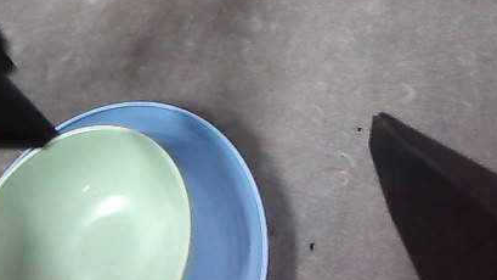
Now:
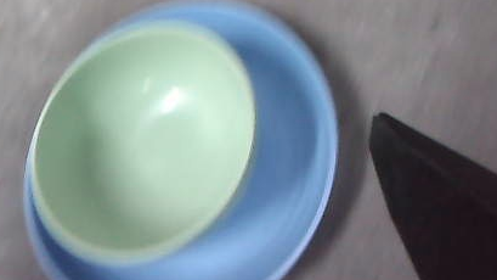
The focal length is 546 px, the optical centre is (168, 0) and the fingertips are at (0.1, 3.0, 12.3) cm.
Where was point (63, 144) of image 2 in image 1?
out of view
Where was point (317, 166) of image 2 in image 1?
[250, 274]
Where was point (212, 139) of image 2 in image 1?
[149, 247]
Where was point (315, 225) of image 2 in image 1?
out of view
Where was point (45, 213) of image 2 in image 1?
out of view
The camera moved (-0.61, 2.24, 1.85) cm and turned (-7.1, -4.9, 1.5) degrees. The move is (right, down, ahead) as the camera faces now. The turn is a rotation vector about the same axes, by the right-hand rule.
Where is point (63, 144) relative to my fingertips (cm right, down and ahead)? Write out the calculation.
In image 1: out of view, so can't triangulate
Depth ~ 33.4 cm
Right of the camera = (x - centre x) * depth / focal length = (63 - 168) * 33.4 / 546 = -6.4 cm
Down from the camera = (y - centre y) * depth / focal length = (144 - 0) * 33.4 / 546 = 8.8 cm
Offset = (right, down, depth) - fingertips = (-6.4, 8.8, 33.4) - (0.1, 3.0, 12.3) = (-6.5, 5.8, 21.1) cm
Is that point where the fingertips would close? no
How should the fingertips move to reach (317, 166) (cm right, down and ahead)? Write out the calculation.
In image 1: (250, 274)
Lens distortion: small
With the camera's turn undone = (250, 274) rotated by (7.1, 4.9, -1.5) degrees = (299, 195)
Shift in y = 195 - 166 = 29 px
Pixels from centre = 195 - 0 = 195 px
Depth = (focal length * move down - pixels from centre * move ahead) / shift = (546 * 2.24 - 195 * 1.85) / 29 = (1223.04 - 360.75) / 29 = 862.29 / 29 = 29.7 cm
Right of the camera = (x - centre x) * depth / focal length = (317 - 168) * 29.7 / 546 = 8.1 cm
Down from the camera = (y - centre y) * depth / focal length = (166 - 0) * 29.7 / 546 = 9.0 cm
Offset = (right, down, depth) - fingertips = (8.1, 9.0, 29.7) - (0.1, 3.0, 12.3) = (8.0, 6.0, 17.4) cm
Is that point where the fingertips would close? no
